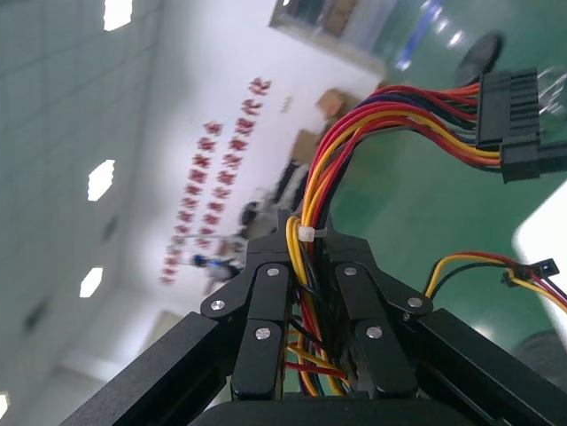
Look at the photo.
Taking depth into account, pixel (143,189) and pixel (231,137) are 6.5 ft apart.
Between pixel (143,189) and pixel (559,20), the lens is nearest to pixel (559,20).
Pixel (366,180) has a depth from the camera of 16.4 ft.
